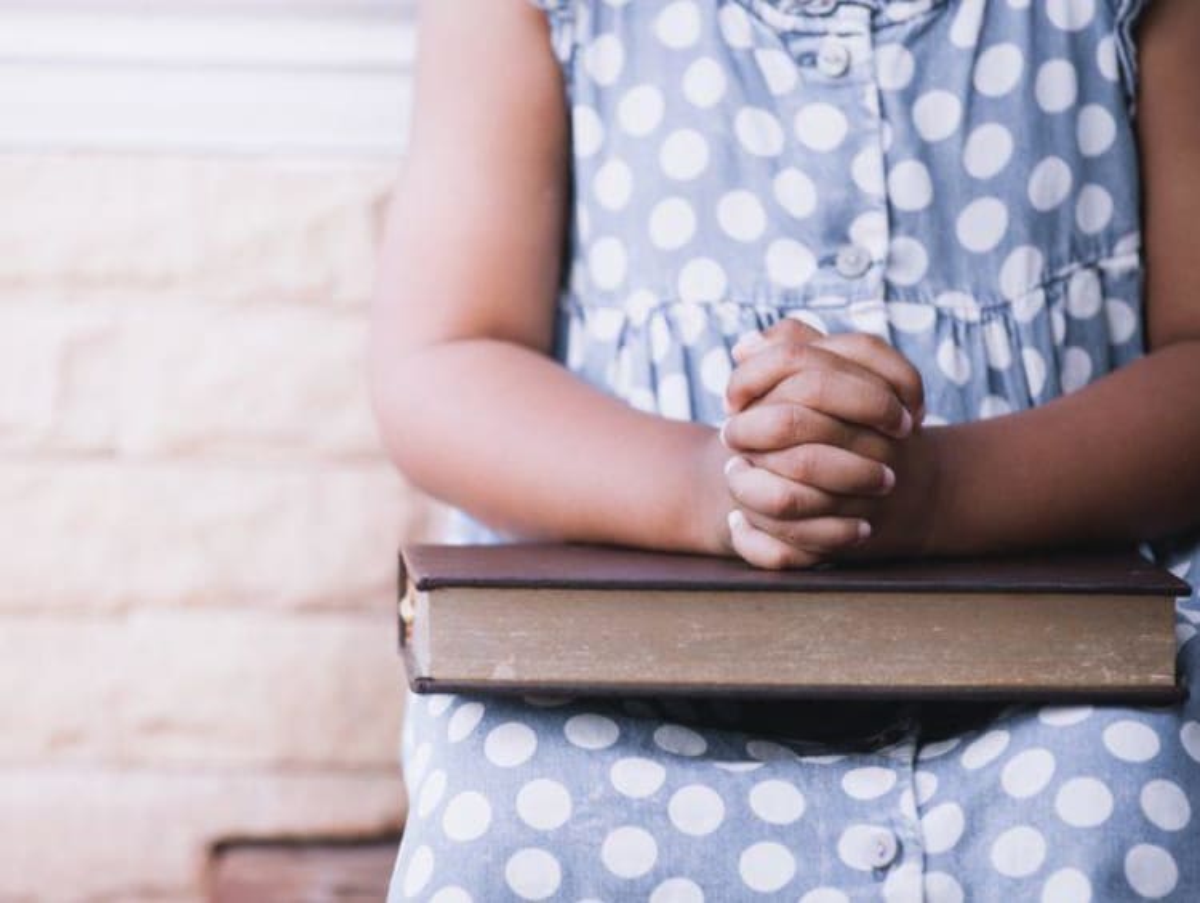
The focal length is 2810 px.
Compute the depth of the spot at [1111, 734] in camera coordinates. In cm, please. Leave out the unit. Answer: 77.0
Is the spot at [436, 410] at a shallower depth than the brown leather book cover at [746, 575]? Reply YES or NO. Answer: NO
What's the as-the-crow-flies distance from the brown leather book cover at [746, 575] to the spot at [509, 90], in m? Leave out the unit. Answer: 0.248
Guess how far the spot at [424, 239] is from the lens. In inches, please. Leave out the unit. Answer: 37.4
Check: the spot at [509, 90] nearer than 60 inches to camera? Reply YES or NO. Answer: YES
